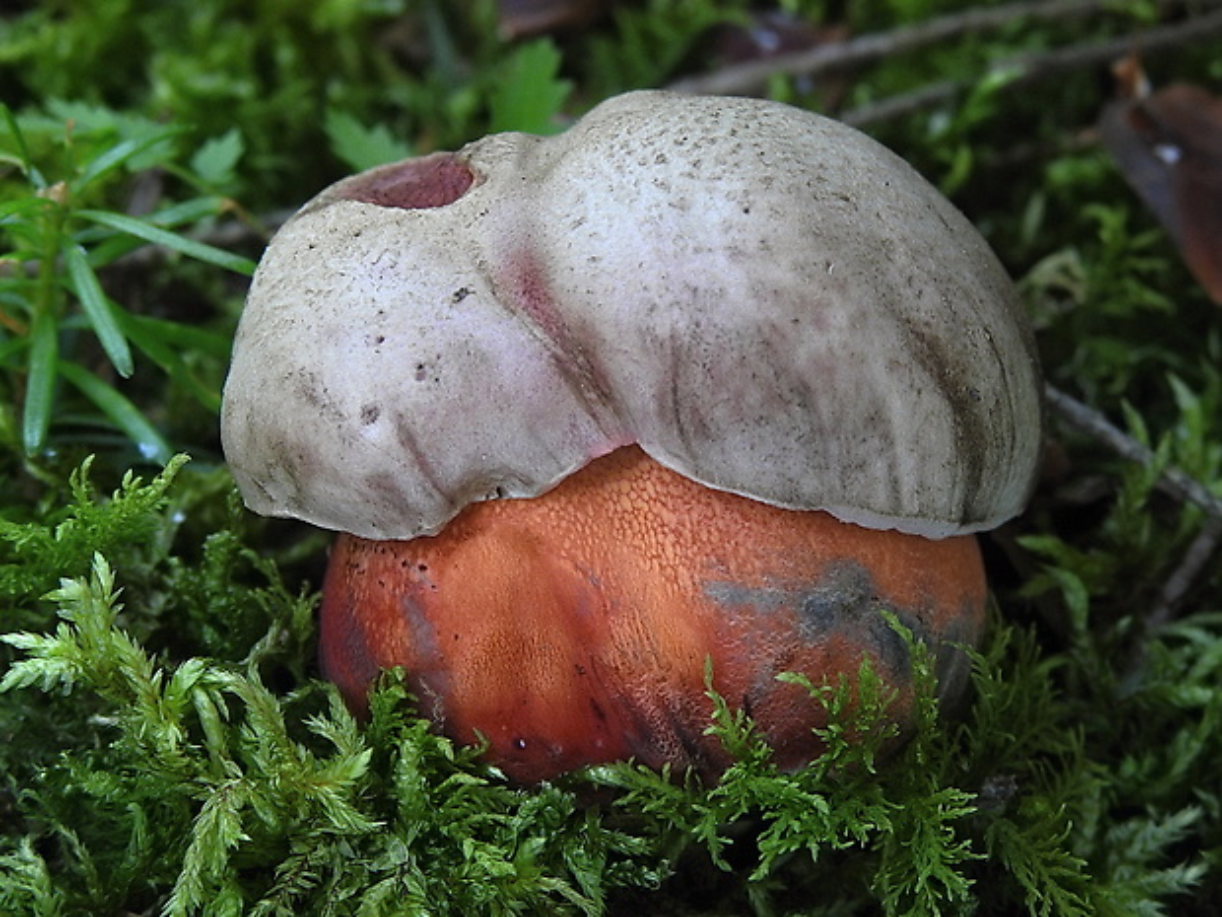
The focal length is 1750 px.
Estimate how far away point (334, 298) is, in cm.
22.1
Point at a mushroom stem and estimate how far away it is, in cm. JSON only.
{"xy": [641, 620], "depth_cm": 22.5}
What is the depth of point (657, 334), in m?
0.212
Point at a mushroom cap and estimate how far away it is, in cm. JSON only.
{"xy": [635, 330], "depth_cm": 21.2}
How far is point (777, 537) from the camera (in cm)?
22.5
